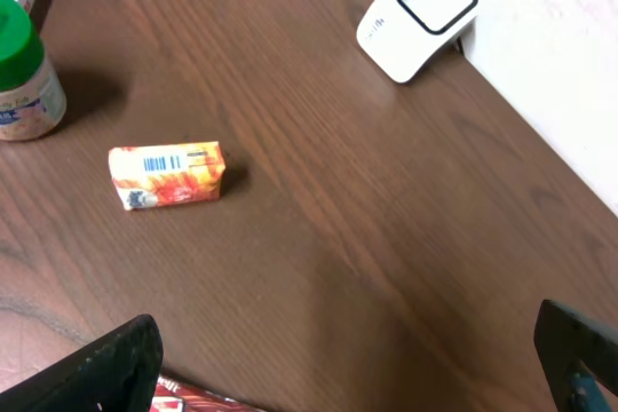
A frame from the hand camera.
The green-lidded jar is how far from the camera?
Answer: 24.1 cm
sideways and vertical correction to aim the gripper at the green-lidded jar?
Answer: left: 21.1 cm / up: 3.6 cm
